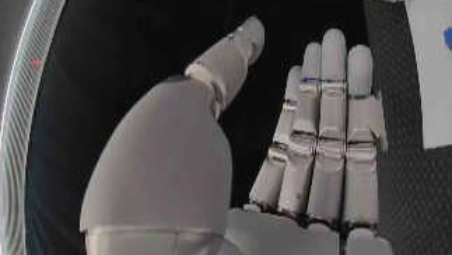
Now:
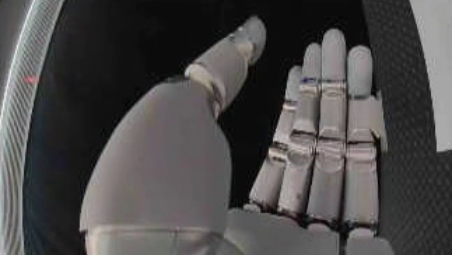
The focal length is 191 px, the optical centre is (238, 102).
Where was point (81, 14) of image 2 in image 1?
[88, 1]
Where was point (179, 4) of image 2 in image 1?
out of view
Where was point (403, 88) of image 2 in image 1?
[396, 90]
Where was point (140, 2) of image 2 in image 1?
out of view
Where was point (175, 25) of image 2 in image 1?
[181, 16]
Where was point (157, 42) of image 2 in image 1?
[163, 32]
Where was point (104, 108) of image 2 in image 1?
[109, 94]
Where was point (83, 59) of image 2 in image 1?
[89, 45]
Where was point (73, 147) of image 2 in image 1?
[77, 131]
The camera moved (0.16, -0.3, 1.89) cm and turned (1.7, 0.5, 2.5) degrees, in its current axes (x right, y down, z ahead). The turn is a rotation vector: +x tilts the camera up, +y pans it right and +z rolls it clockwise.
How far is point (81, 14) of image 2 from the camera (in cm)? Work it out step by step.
Same point in image 1: (88, 1)
Lens distortion: too large to triangulate
Depth by eye ~ 83.1 cm
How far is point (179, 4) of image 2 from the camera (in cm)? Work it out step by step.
Same point in image 1: out of view, so can't triangulate
Depth by eye ~ 71.9 cm
